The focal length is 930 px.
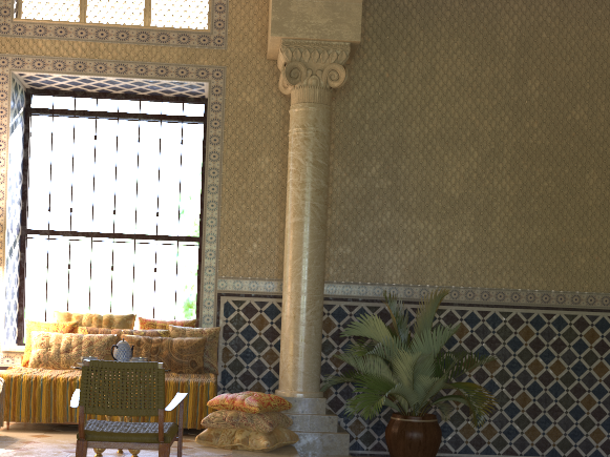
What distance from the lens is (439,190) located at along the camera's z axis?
1391 centimetres

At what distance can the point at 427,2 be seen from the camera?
46.5 feet

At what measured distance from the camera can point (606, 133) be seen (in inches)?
559

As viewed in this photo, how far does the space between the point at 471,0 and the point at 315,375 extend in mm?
6003

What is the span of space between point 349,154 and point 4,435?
6.24 meters

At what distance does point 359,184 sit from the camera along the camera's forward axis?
45.3ft

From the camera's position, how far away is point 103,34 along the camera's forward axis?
44.9 feet

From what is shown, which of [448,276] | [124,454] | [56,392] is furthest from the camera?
[448,276]

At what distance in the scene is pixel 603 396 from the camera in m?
13.8

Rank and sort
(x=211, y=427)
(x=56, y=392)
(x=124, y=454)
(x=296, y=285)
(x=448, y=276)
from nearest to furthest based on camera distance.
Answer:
(x=124, y=454)
(x=211, y=427)
(x=56, y=392)
(x=296, y=285)
(x=448, y=276)

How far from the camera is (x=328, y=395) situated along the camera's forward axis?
44.2ft

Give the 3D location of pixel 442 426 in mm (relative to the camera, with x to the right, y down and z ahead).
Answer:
(2038, 2911, 13565)

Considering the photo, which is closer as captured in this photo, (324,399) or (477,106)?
(324,399)

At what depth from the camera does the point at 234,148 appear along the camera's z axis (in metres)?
13.7

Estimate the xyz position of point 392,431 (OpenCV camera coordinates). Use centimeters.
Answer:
(115, 267, 1208)

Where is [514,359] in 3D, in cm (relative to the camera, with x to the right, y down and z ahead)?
(312, 195, 1376)

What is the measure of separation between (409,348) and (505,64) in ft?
15.5

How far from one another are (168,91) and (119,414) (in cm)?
827

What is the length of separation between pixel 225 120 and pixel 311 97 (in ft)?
4.89

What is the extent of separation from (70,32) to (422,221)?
18.9 feet

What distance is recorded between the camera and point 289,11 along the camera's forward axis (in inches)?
505

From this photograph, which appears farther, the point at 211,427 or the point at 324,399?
the point at 324,399

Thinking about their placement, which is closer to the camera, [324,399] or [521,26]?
[324,399]
